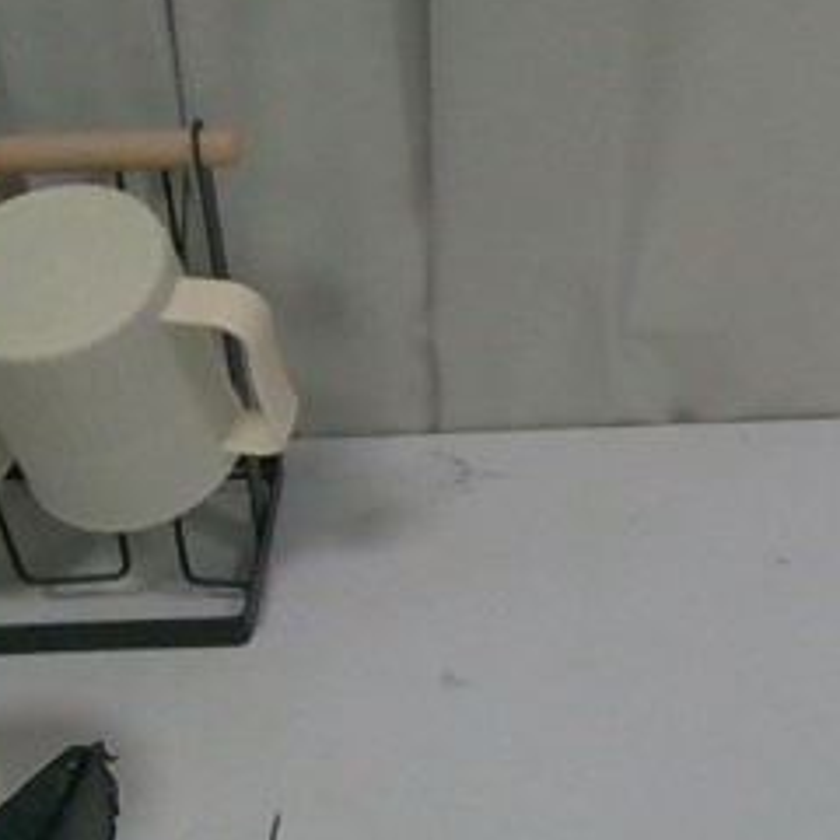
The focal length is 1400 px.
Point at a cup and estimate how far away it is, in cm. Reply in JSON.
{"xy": [71, 316], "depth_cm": 42.6}
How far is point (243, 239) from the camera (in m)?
0.578
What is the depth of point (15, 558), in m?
0.541
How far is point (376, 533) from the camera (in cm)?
58.7
